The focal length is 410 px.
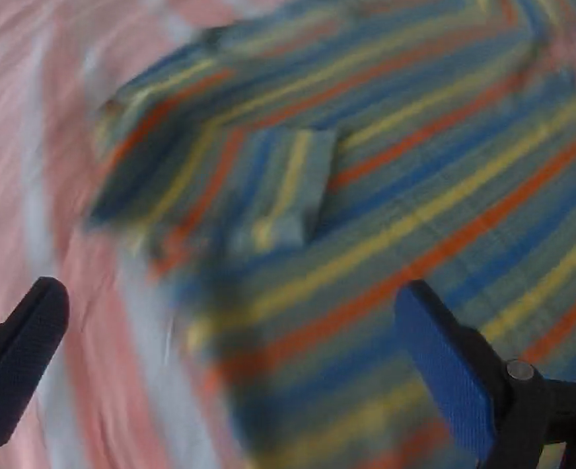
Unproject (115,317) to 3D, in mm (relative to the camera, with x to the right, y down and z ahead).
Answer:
(-106, 55, 238)

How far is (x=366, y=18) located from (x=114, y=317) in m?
0.33

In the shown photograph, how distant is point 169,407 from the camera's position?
20.5cm

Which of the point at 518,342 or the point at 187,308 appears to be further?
the point at 187,308

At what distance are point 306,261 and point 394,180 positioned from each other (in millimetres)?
75

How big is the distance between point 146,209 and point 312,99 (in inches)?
5.89

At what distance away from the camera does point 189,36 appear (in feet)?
1.25

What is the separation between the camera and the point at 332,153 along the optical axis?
10.57 inches

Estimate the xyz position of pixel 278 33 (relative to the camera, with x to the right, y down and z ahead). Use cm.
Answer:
(-0.5, -19.0, 35.4)

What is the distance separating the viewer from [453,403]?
8.0 cm

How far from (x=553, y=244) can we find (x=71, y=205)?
343 millimetres

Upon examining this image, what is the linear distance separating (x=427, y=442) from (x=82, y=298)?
0.23 m

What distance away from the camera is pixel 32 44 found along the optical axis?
0.46 m

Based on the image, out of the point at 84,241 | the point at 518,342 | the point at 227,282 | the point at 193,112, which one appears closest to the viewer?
the point at 518,342

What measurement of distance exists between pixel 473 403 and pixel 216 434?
15.9cm

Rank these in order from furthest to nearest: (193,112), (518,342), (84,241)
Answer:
(193,112) → (84,241) → (518,342)

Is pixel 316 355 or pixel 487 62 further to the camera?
pixel 487 62

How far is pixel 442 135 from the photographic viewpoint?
0.26m

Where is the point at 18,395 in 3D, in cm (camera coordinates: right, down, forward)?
(-5.7, 3.9, 7.1)

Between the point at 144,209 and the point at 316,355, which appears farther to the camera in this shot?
the point at 144,209

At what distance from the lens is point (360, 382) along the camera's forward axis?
0.642 ft

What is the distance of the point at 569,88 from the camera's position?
25.9cm

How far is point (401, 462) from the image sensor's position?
0.568 ft
